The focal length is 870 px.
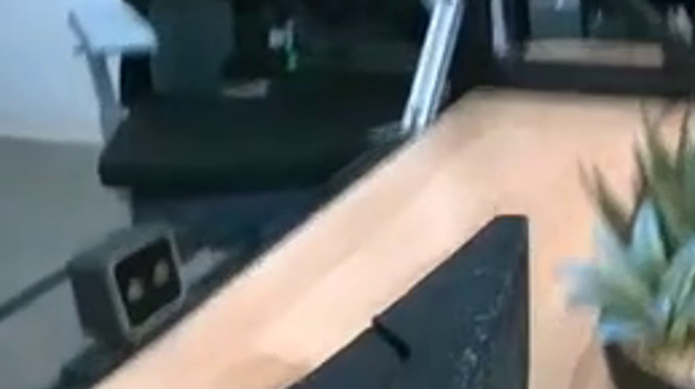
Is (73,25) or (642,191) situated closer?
(642,191)

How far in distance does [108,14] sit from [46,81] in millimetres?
2085

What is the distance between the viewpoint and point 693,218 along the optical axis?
0.32 meters

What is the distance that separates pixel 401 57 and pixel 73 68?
107.56 inches

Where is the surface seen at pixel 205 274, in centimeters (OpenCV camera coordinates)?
(-7.8, 4.5, 54.1)

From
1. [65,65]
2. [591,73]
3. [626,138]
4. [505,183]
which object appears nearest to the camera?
[505,183]

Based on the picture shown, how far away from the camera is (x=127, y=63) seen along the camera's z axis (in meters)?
1.62

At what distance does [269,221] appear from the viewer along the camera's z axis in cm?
61.1

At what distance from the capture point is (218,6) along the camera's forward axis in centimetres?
94.9

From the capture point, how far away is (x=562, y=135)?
695mm

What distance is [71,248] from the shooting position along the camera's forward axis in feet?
8.79

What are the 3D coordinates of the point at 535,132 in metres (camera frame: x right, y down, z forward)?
(0.153, -0.050, 0.702)

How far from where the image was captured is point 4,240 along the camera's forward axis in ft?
9.12

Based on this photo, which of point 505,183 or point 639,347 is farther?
point 505,183

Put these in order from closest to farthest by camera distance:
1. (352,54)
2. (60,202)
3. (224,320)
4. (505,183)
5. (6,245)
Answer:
(224,320) < (505,183) < (352,54) < (6,245) < (60,202)

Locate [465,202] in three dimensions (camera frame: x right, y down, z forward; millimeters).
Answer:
(81, 6, 599)

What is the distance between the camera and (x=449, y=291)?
8.2 centimetres

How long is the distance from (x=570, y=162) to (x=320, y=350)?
0.27 meters

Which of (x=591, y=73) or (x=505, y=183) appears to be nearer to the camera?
(x=505, y=183)

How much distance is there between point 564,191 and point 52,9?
305.4 centimetres

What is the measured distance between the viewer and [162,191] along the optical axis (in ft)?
4.70

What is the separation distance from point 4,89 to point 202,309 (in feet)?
10.91

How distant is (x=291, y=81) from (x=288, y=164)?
46.1 centimetres
